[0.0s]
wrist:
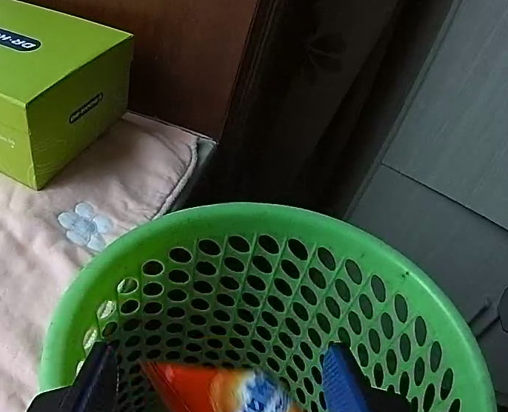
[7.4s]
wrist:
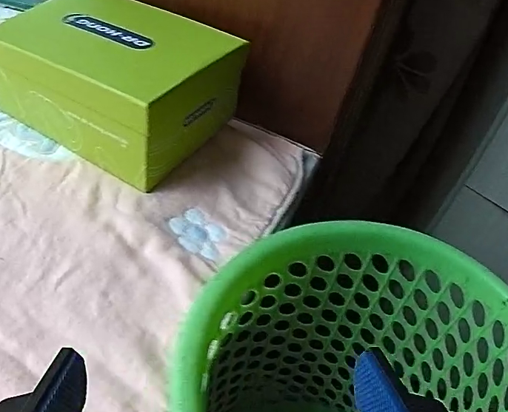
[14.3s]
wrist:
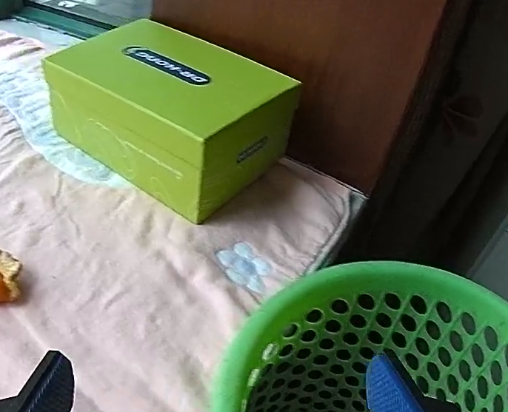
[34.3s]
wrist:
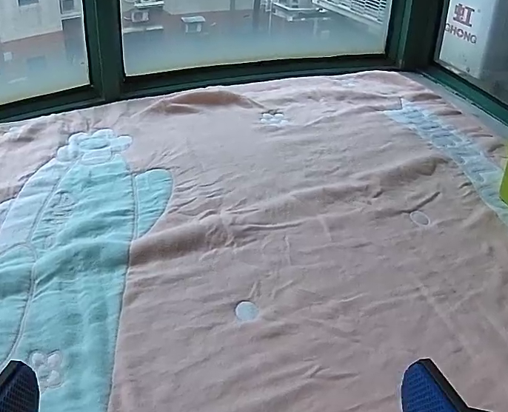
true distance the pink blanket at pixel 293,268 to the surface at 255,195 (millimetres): 118
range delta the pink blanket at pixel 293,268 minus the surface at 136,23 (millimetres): -275
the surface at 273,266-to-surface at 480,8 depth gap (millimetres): 561
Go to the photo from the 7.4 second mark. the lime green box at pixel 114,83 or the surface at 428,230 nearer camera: lime green box at pixel 114,83
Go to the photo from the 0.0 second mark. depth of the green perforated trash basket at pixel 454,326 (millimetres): 290
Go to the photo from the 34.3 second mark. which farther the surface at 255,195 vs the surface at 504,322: surface at 255,195
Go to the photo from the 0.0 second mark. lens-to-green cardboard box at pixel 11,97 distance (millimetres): 286
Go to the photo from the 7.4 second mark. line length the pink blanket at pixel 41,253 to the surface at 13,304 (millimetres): 46
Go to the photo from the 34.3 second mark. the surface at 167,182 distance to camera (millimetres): 517
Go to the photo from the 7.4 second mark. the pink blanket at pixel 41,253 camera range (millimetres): 292
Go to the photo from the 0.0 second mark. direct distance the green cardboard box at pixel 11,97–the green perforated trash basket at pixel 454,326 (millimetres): 351
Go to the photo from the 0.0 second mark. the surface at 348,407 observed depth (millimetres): 90
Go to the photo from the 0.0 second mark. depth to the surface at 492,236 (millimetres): 703
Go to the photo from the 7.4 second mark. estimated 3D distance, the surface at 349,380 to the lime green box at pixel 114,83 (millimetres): 338
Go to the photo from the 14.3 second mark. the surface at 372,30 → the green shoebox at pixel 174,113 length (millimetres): 197
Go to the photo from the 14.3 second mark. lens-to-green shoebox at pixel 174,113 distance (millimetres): 342
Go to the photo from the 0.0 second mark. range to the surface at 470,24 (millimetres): 525
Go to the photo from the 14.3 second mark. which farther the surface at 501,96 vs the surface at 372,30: surface at 501,96
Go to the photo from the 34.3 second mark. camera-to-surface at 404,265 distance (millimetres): 420
